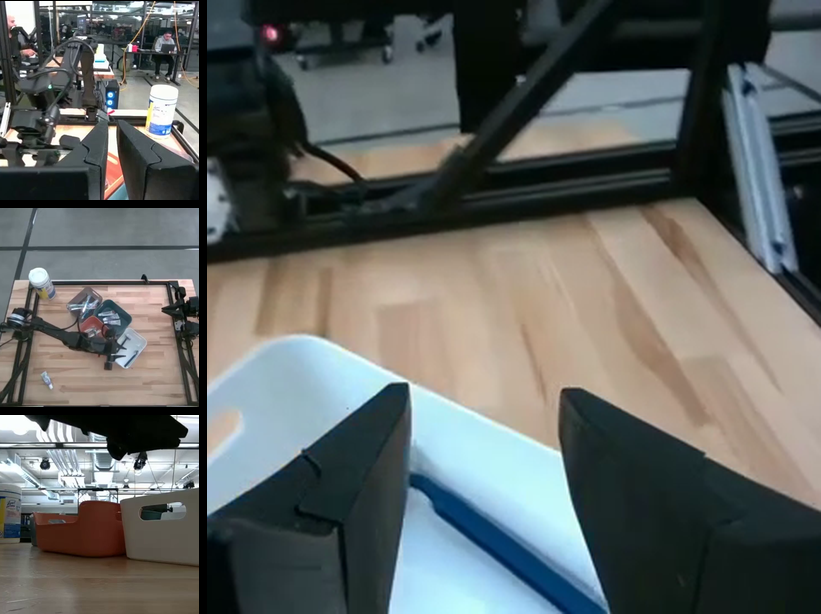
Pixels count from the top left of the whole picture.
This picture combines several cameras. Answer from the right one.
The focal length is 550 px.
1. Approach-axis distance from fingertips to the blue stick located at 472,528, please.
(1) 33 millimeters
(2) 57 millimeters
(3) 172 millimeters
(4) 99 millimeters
(4)
